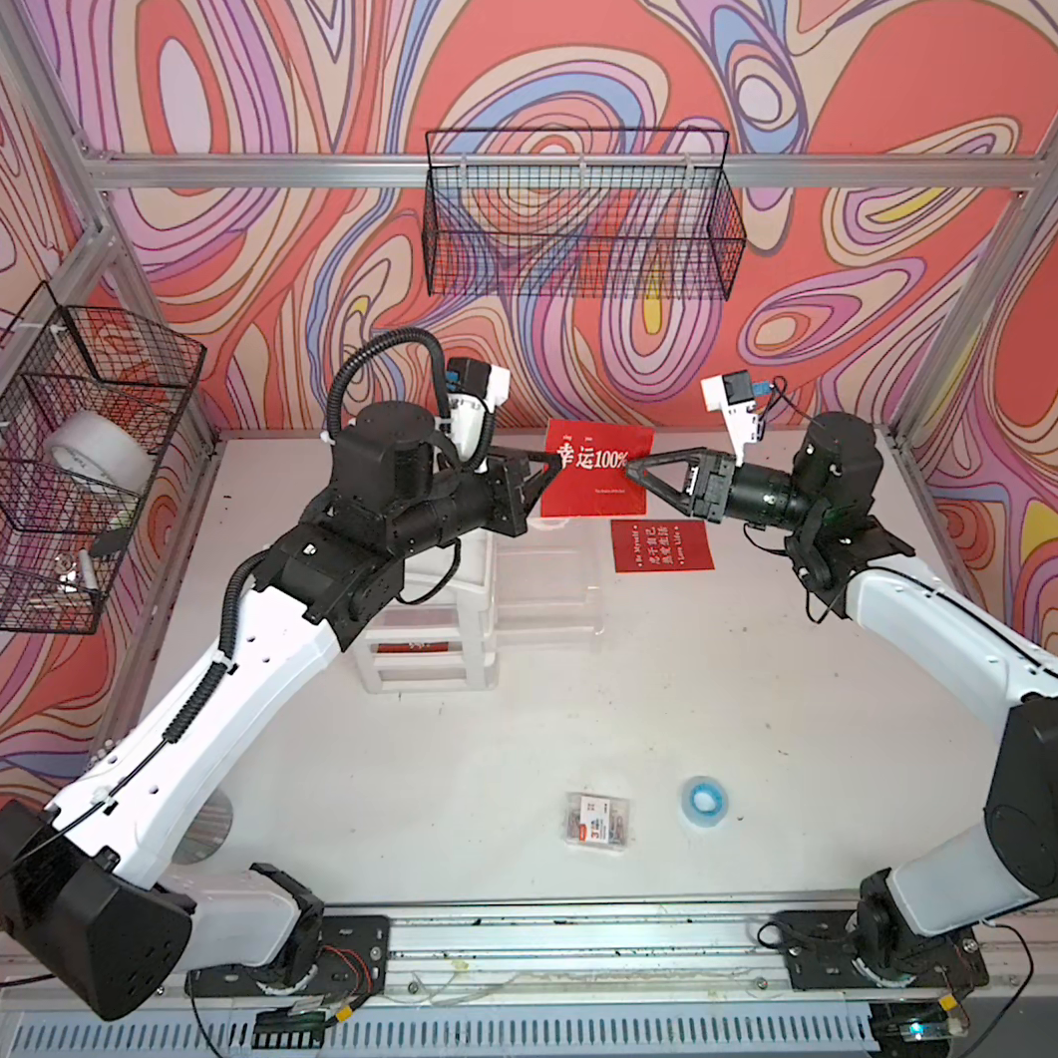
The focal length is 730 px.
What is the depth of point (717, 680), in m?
0.943
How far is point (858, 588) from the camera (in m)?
0.610
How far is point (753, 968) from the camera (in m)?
0.745
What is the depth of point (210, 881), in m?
0.555
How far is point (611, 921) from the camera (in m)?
0.783
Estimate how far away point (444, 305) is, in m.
1.090
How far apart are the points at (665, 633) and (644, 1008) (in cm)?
43.0
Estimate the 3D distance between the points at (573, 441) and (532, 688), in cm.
38.9
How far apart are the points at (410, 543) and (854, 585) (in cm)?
37.1
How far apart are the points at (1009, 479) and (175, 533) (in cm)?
122.6
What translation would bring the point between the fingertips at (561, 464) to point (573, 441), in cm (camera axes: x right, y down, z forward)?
1.2, -2.2, 0.7
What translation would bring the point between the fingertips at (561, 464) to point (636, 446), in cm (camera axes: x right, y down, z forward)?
8.2, -2.3, 7.6
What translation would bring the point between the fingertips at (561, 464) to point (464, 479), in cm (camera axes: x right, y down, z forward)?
-8.5, 1.7, -8.3
